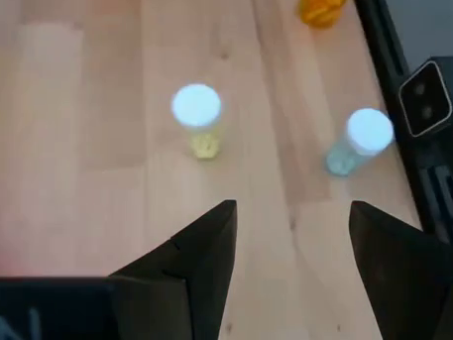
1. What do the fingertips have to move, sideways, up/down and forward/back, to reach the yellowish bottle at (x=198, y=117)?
Left 4.6 centimeters, up 2.0 centimeters, forward 7.7 centimeters
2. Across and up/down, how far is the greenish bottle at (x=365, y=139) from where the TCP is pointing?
Right 4.7 centimeters, up 0.7 centimeters
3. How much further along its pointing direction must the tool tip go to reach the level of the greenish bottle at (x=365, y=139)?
Roughly 7.9 centimeters
